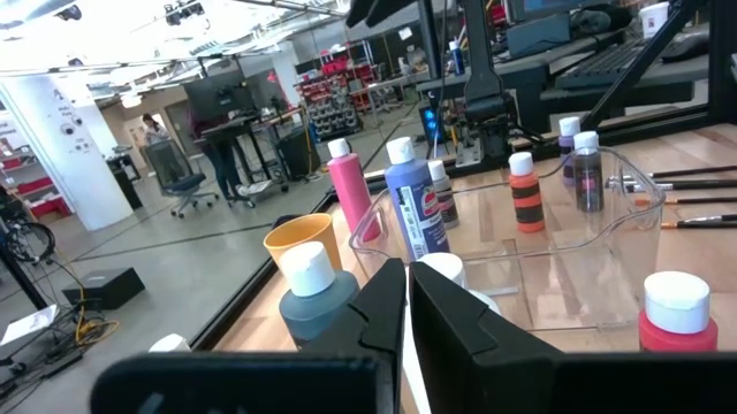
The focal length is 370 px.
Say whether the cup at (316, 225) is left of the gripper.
Yes.
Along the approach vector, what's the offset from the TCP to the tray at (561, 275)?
16.2 cm.
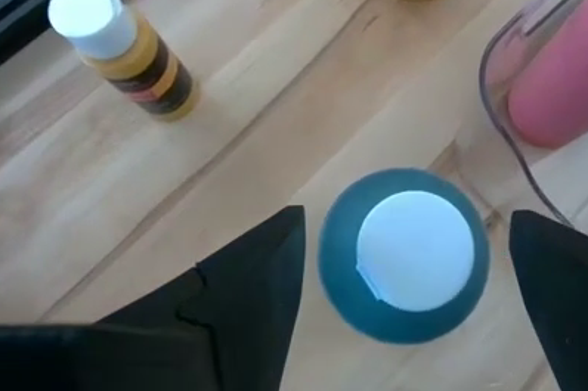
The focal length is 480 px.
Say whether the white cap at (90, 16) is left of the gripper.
Yes.
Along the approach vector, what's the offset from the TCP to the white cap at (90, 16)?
9.9 cm.
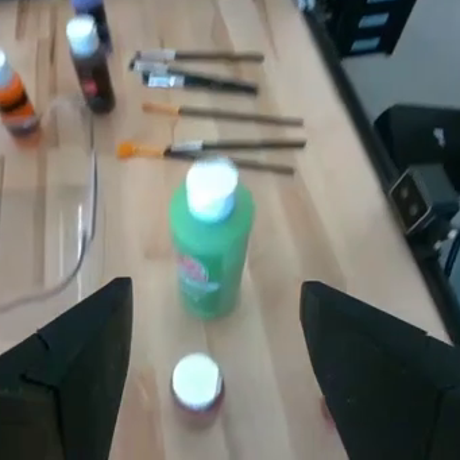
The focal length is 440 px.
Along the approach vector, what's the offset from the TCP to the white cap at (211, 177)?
13.0 cm.
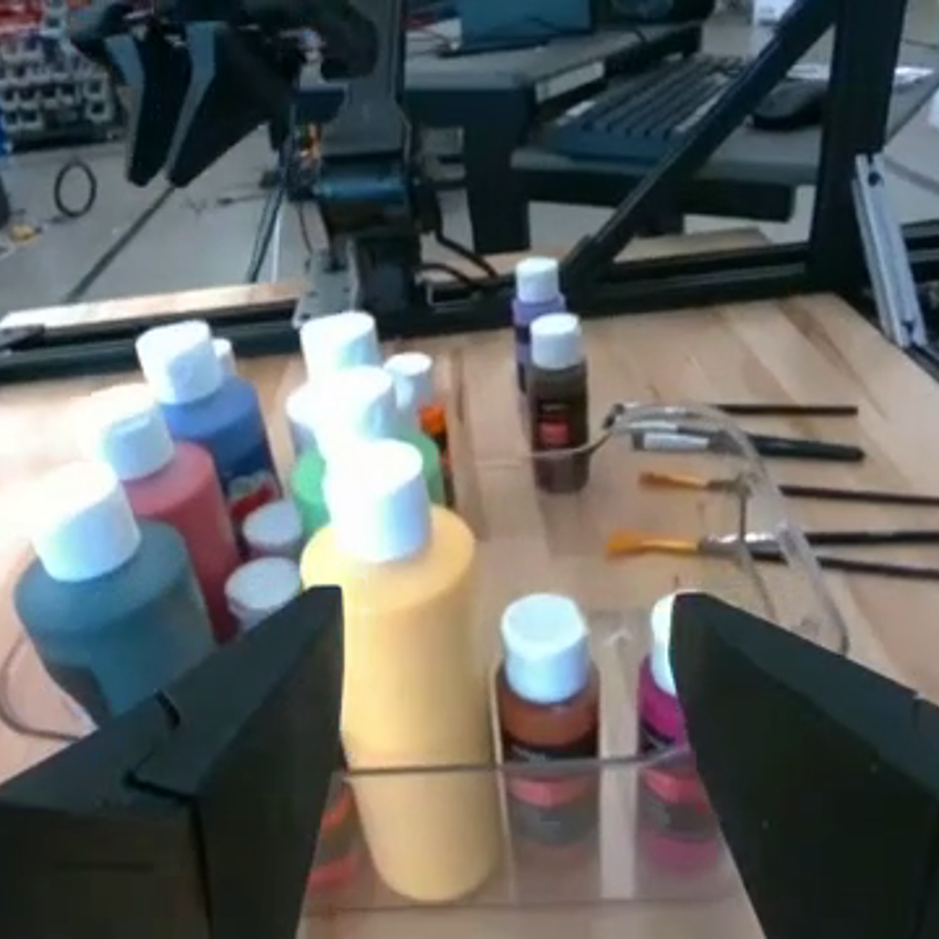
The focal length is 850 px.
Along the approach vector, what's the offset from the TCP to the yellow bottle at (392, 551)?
10.5 cm.
